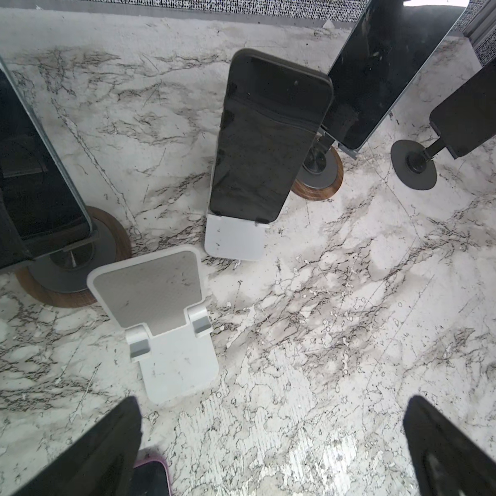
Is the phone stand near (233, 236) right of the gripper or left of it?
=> Left
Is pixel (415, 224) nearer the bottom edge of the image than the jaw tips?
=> No
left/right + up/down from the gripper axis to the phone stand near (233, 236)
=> 3.8 cm left, 3.3 cm down
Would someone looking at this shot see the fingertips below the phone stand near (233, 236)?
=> Yes
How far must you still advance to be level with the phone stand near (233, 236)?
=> Around 22.1 cm
